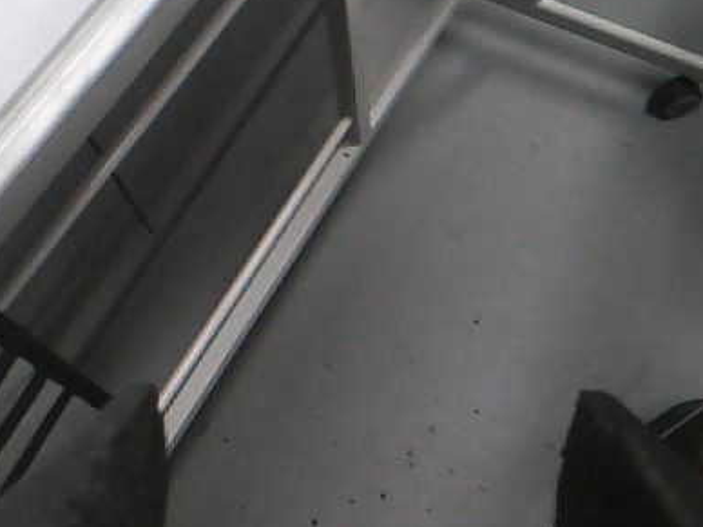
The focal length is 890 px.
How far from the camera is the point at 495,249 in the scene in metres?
1.150

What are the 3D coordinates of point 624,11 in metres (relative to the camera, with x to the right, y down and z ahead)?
(0.395, -0.365, 1.269)

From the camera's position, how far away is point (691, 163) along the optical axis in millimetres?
1174

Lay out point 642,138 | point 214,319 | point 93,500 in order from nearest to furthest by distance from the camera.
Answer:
point 93,500
point 214,319
point 642,138

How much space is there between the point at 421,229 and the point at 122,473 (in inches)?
42.53

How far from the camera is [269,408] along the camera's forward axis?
1.088m

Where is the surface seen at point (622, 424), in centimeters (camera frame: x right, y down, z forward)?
(3.1, 1.8, 10.2)

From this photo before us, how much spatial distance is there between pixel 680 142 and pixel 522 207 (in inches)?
9.20

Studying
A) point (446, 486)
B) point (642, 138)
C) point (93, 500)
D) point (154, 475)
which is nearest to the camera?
point (93, 500)

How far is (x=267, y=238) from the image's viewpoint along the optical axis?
0.707 metres

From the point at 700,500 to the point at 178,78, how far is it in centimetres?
40.7

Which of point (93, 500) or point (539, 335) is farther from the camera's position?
point (539, 335)

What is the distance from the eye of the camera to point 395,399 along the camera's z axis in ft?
3.560

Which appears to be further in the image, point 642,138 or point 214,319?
point 642,138

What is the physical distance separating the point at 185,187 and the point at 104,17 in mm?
765

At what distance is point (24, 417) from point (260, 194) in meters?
0.736

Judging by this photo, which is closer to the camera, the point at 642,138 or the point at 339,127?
the point at 339,127

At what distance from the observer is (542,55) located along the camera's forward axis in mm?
1254

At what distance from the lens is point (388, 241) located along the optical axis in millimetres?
1162

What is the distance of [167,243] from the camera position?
115.4cm

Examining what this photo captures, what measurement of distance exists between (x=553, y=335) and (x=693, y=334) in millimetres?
167

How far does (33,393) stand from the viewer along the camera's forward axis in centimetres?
46.1

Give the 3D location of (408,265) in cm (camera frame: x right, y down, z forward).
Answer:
(7.3, 0.2, 114.8)
